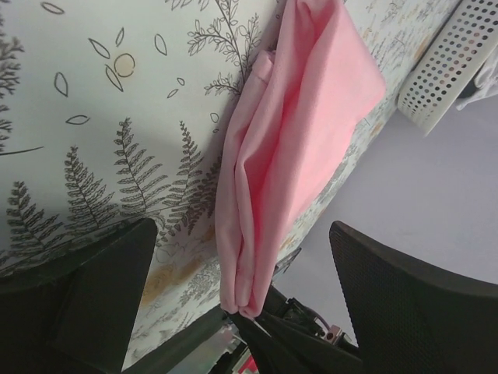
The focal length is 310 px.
gripper has to go left to reach the pink cloth @ (308,93)? Yes or no?

no

Going 20mm along the direction the fingers point: short of the pink cloth @ (308,93) still? Yes or no?

yes

